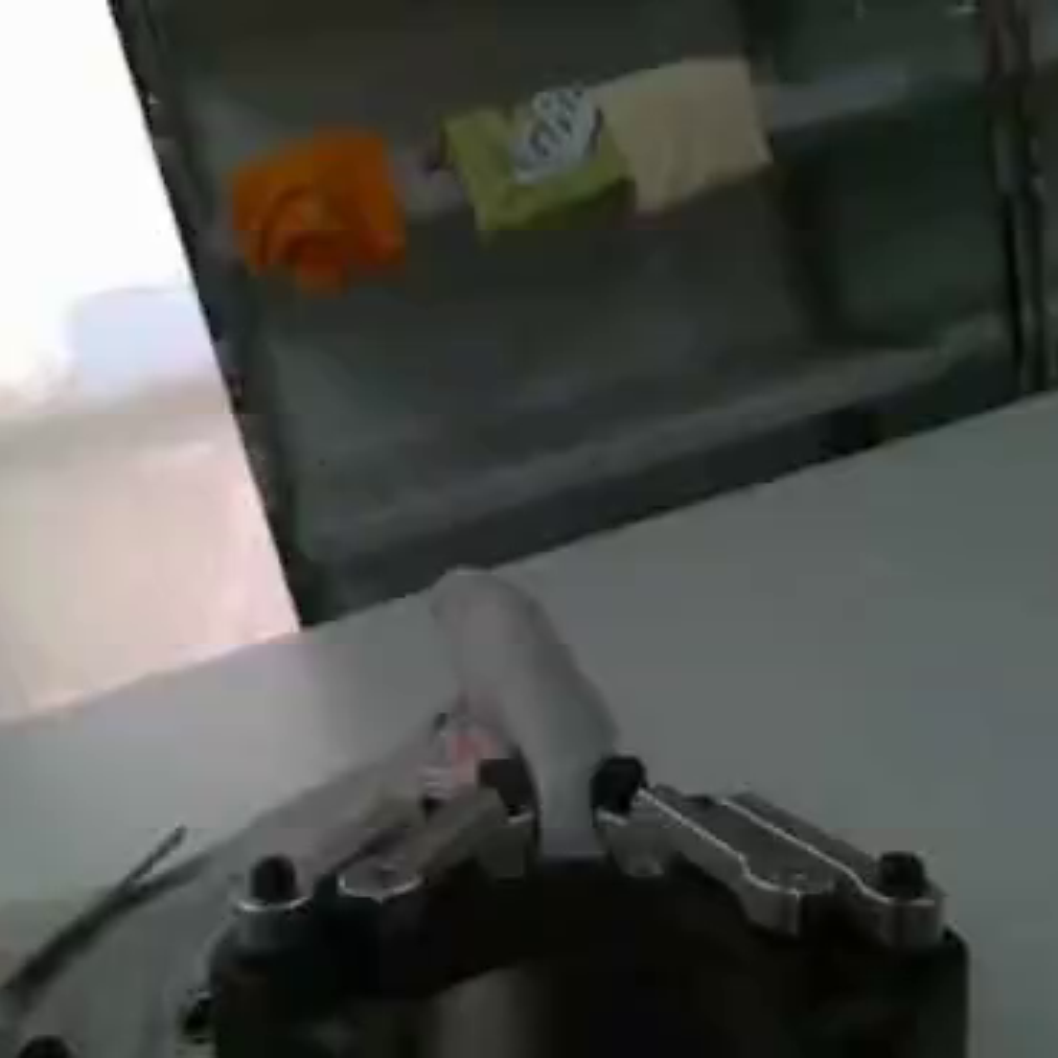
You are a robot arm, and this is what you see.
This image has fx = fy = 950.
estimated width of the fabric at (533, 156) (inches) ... 7.1
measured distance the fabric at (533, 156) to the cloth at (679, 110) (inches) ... 7.6
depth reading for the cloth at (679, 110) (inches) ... 44.3
